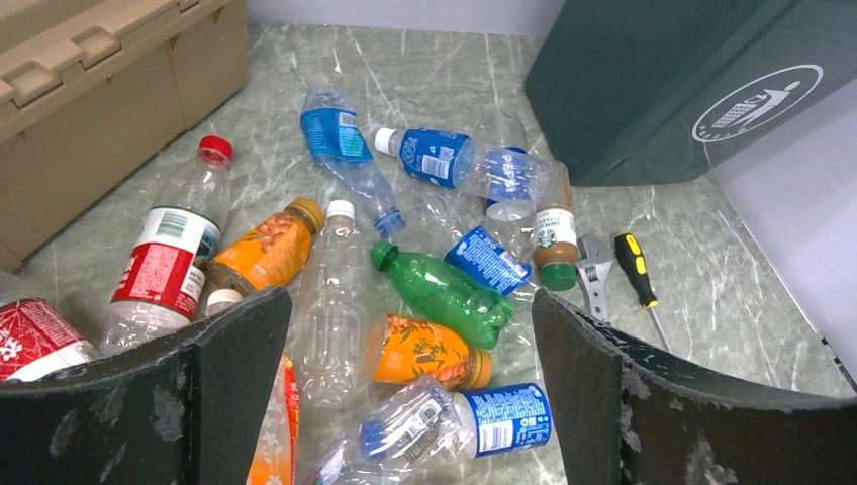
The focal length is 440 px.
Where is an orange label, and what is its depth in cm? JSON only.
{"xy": [269, 253], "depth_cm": 39.2}
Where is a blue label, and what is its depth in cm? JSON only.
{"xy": [509, 408], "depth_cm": 39.1}
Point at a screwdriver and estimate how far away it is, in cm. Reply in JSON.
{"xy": [629, 253], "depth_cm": 56.9}
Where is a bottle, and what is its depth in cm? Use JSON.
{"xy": [156, 297], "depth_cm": 34.7}
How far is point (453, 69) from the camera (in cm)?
67.5
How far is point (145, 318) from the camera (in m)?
0.342
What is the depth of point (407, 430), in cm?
34.3
